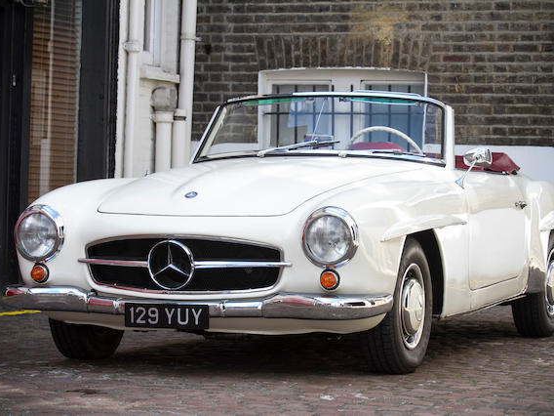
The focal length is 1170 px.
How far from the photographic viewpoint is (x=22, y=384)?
5.23m

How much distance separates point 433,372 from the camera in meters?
5.83

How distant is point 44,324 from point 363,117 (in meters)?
2.85

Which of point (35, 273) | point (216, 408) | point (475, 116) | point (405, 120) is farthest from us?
point (475, 116)

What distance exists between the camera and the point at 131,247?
17.9 ft

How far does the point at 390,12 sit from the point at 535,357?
6.79 m

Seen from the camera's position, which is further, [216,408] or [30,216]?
[30,216]

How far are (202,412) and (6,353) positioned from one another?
2.28 metres

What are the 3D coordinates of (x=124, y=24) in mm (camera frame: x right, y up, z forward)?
(-1446, 1732, 11102)

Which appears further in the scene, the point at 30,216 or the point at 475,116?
the point at 475,116

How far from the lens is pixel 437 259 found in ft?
19.7

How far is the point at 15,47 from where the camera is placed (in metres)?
9.98

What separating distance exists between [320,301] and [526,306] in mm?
2834

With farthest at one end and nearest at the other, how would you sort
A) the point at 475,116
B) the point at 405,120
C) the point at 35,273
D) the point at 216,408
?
the point at 475,116
the point at 405,120
the point at 35,273
the point at 216,408

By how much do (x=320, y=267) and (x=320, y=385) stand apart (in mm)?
561

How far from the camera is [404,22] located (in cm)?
1264

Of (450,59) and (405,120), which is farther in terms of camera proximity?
(450,59)

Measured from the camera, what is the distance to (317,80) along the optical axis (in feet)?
42.8

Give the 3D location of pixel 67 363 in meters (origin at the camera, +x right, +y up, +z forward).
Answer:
(-1.06, -0.79, 5.95)

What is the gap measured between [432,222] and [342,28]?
287 inches

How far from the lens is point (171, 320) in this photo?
17.3ft

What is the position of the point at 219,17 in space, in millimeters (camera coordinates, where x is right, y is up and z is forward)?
(-643, 2150, 13202)

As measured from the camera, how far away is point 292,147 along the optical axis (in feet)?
21.9
